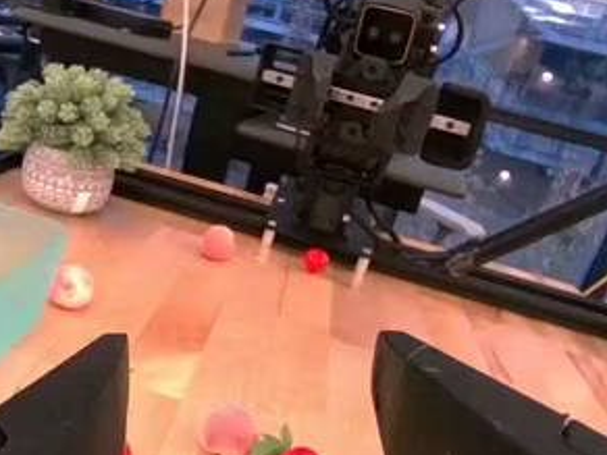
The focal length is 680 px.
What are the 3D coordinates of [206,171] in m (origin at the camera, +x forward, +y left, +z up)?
(1.144, 0.169, 0.095)

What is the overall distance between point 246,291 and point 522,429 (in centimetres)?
54.2

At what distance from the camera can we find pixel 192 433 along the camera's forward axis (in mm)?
390

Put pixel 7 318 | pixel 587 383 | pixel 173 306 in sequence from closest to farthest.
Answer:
pixel 7 318
pixel 173 306
pixel 587 383

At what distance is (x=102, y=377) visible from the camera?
83 mm

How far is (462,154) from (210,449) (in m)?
0.321

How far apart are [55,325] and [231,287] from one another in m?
0.191

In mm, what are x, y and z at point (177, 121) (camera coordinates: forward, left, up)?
(1122, 215, 178)

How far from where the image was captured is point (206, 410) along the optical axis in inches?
16.37

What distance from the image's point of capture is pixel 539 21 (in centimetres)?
307.9

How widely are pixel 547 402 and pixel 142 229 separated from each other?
401 millimetres

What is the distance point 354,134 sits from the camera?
1.939ft

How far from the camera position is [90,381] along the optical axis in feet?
0.266

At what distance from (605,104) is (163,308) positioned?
9.907 feet

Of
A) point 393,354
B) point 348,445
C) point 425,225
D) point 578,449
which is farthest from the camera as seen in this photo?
point 425,225

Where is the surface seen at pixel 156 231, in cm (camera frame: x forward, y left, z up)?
(68.9, 15.4, -0.4)

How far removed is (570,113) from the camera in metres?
3.168

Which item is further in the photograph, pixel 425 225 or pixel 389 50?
pixel 425 225

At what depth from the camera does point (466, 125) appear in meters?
0.567

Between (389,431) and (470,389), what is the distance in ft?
0.057

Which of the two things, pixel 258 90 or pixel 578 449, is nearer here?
pixel 578 449

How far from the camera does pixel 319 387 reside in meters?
0.490
